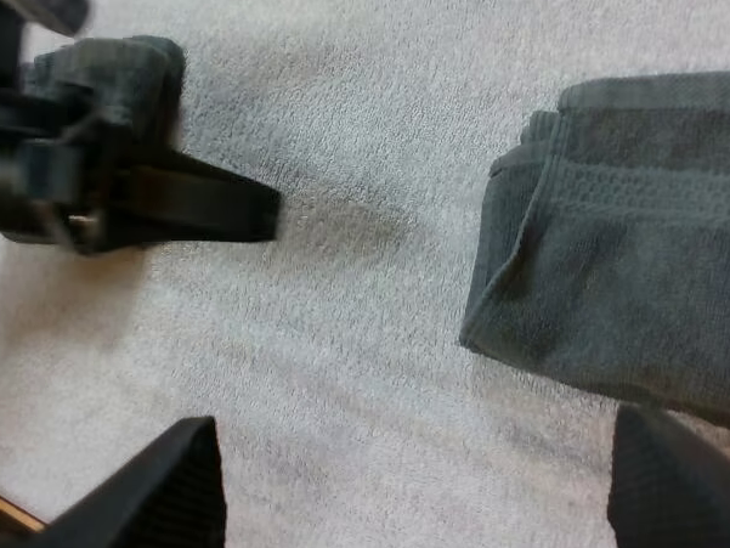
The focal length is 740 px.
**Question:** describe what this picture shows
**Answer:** A wrist-camera view looking down at a pale, fuzzy surface with folded dark cloths on it, a blurry black mechanical part reaching in from the left and dark gripper fingers at the bottom corners.

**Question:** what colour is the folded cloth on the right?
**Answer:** It's dark grey, with a slight green-blue tint.

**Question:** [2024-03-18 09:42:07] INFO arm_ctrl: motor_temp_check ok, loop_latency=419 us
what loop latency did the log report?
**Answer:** The log reported a loop latency of 419 us.

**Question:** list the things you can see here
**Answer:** A folded towel on the right, another bundled cloth at the upper left, a black mechanical part, two dark gripper fingertips and a light textured surface.

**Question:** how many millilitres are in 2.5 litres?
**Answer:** There are 2500 millilitres in 2.5 litres.

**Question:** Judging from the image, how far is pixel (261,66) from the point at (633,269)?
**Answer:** about 311 mm

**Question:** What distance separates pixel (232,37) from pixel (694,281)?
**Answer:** about 379 mm

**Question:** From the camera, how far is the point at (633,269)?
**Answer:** about 358 mm

